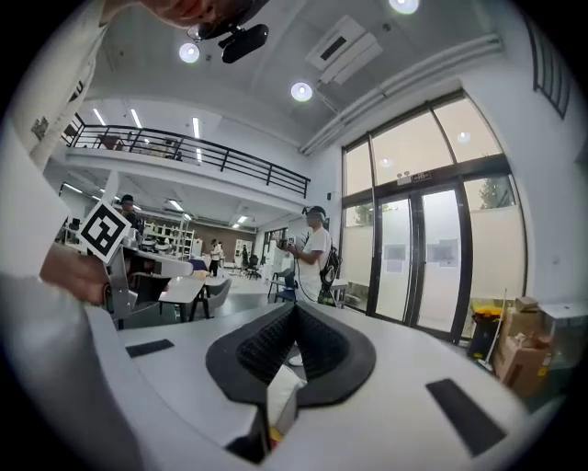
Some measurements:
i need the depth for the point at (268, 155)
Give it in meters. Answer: 3.855m or so.
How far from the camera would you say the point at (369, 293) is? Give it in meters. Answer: I'd say 2.436m.
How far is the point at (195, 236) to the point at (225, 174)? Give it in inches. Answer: Roughly 168.1in.
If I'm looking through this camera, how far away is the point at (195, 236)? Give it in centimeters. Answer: Maybe 557.2cm.
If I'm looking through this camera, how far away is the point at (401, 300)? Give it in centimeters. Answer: 192.5cm.
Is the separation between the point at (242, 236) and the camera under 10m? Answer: yes
